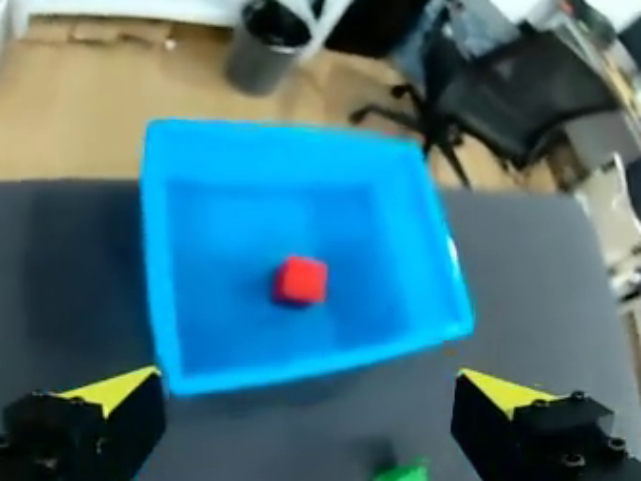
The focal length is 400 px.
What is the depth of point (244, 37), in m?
1.128
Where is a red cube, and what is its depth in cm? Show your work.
Location: (295, 278)
Edges: (274, 280), (326, 280)
Size in pixels = 326 − 274 = 52 px
Real size ≈ 3.7 cm
Depth = focal length × real size ÷ size in pixels = 400 × 3.7 ÷ 52 = 28.5 cm
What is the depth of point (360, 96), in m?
1.602
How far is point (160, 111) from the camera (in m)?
1.164
